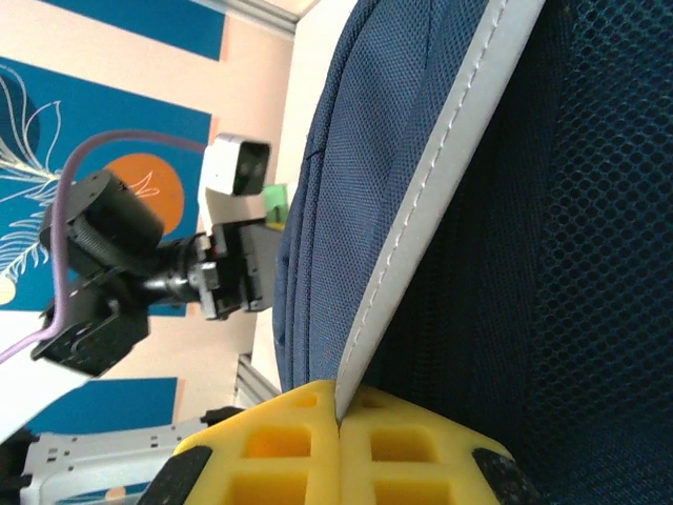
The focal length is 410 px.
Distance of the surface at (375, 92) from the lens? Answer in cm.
10.7
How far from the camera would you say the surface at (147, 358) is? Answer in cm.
79.2
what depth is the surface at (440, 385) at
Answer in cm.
9.0
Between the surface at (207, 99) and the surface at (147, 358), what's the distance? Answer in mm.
520
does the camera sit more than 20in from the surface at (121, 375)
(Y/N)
Y
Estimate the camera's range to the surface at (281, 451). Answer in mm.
72
